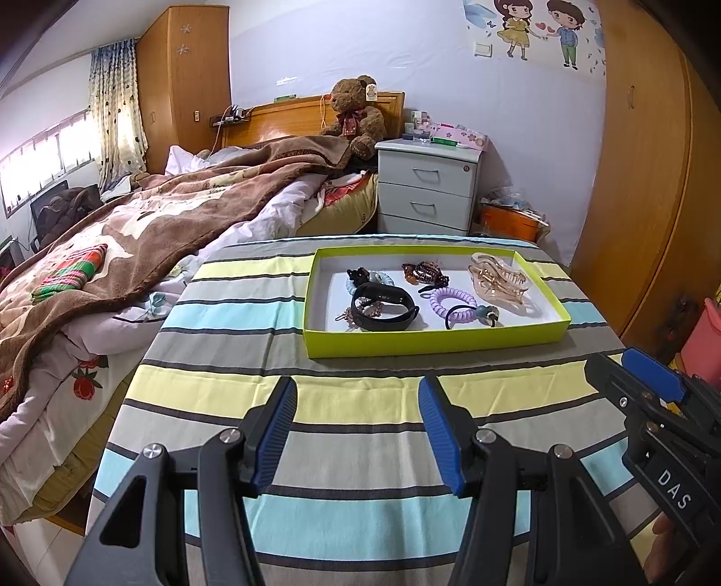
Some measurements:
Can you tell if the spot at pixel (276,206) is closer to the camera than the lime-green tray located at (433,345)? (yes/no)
no
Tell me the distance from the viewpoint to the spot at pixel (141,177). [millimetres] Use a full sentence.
Measured from the camera, the spot at pixel (141,177) is 1526mm away.
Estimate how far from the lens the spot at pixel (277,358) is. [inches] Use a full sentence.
The spot at pixel (277,358) has a depth from the camera of 9.5in.
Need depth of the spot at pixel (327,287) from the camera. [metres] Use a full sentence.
The spot at pixel (327,287) sits 0.321m from the camera.
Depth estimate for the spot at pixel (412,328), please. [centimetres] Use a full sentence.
The distance from the camera to the spot at pixel (412,328) is 26.7cm.
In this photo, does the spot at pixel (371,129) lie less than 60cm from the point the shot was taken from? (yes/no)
no
